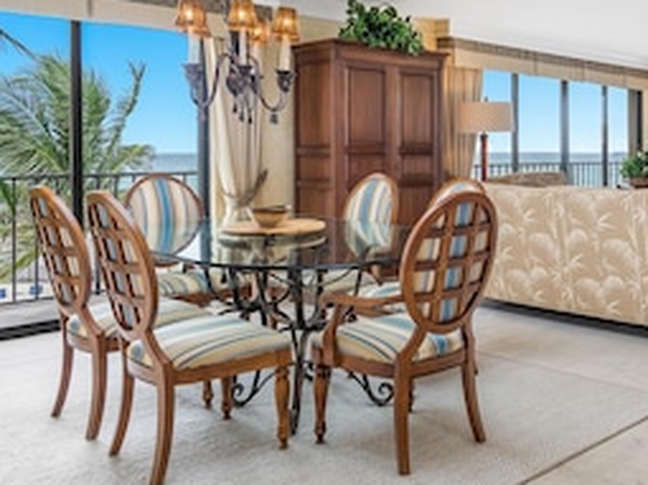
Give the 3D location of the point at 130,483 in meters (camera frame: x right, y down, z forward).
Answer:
(-0.60, 0.79, 2.94)

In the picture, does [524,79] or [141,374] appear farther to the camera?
[524,79]

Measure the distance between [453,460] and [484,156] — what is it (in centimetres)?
493

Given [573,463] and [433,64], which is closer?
[573,463]

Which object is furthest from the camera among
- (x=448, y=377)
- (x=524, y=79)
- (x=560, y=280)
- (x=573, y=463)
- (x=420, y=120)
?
(x=524, y=79)

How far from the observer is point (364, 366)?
2.90 m

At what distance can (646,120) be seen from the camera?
9426 mm

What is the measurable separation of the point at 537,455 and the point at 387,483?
1.82ft

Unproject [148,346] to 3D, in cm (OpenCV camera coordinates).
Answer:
(-56, 34, 290)

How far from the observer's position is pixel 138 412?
146 inches

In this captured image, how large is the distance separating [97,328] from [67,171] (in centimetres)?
277

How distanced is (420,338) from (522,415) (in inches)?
29.0

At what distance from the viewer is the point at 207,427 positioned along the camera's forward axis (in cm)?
344

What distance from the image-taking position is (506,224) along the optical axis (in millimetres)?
4945

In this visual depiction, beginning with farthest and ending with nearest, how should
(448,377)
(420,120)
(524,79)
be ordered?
(524,79) → (420,120) → (448,377)

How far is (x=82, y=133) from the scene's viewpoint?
17.6 ft

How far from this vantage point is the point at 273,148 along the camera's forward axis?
5884 millimetres

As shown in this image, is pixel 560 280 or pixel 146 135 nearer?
pixel 560 280

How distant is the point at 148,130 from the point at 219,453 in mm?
3886

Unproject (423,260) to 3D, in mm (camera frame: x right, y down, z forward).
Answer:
(355, 61, 2714)

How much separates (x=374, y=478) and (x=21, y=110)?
168 inches

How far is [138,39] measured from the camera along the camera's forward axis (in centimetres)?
675

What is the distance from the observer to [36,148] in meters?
5.98
